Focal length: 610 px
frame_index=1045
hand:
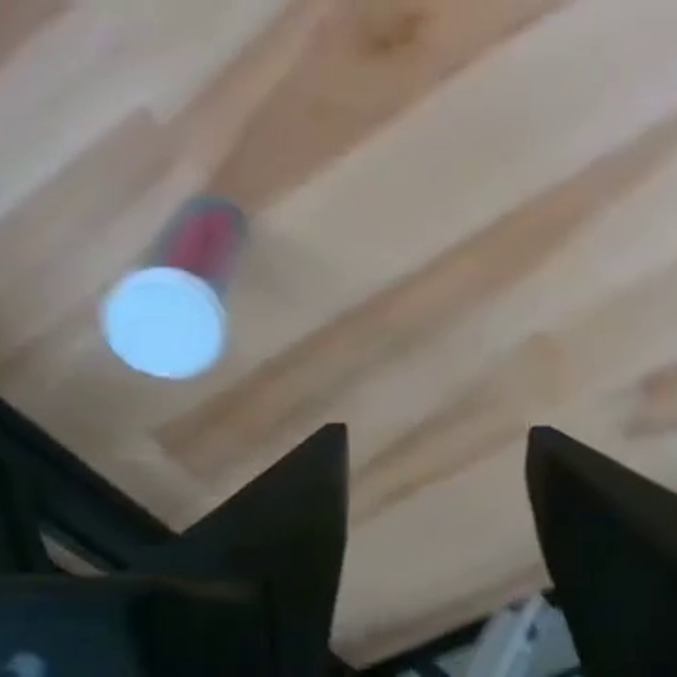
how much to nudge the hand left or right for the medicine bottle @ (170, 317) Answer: Probably 0.063 m to the left.
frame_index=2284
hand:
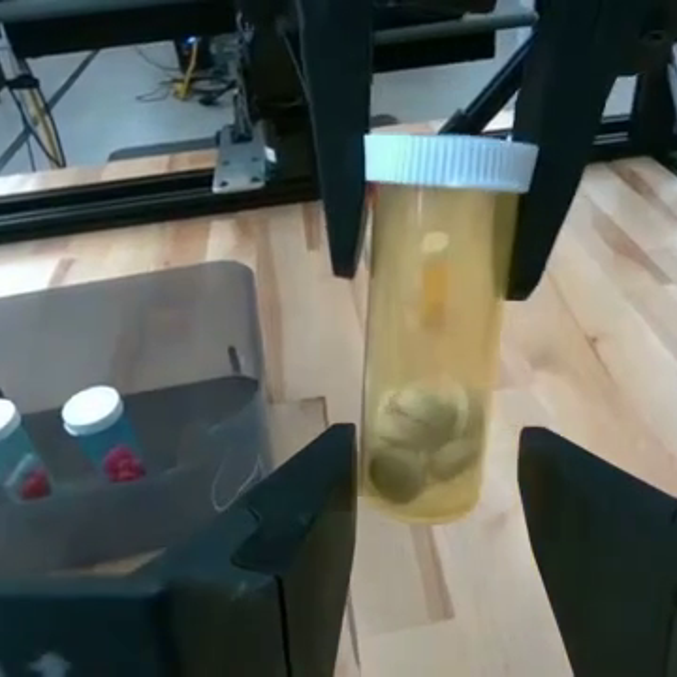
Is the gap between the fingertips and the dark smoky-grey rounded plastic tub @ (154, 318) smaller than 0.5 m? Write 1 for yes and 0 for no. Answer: 1
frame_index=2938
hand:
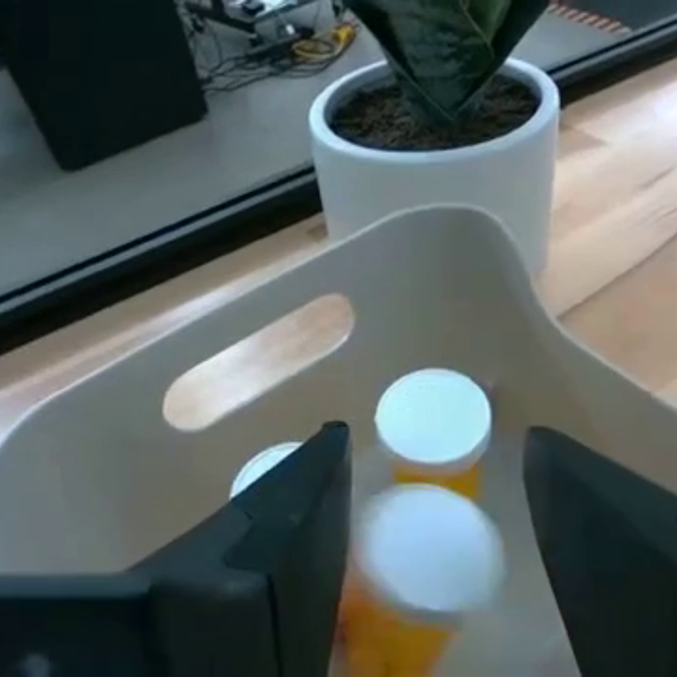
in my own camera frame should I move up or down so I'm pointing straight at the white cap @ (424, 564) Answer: Go down to aim at the white cap @ (424, 564).
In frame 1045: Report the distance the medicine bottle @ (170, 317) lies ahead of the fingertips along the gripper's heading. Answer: 0.045 m or so.
